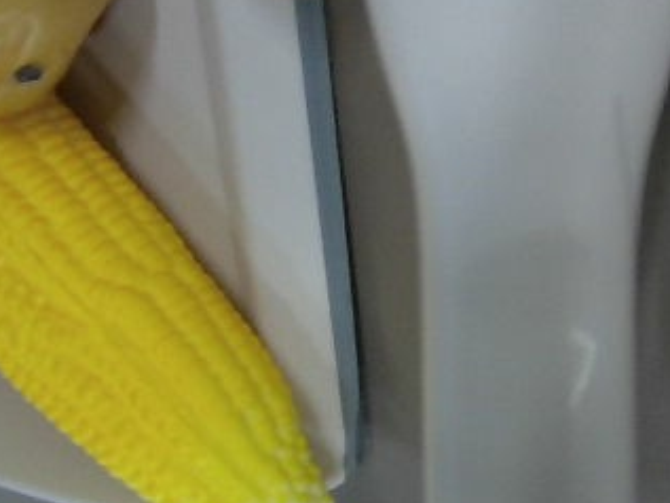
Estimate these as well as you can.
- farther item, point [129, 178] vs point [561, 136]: Point [129, 178].
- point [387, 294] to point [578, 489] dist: 4.0 in.
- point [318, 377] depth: 9.1 in.
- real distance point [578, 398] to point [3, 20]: 5.3 in.
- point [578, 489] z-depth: 4.6 in.
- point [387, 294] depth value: 8.5 in.
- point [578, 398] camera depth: 4.6 in.
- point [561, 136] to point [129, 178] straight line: 6.2 in.
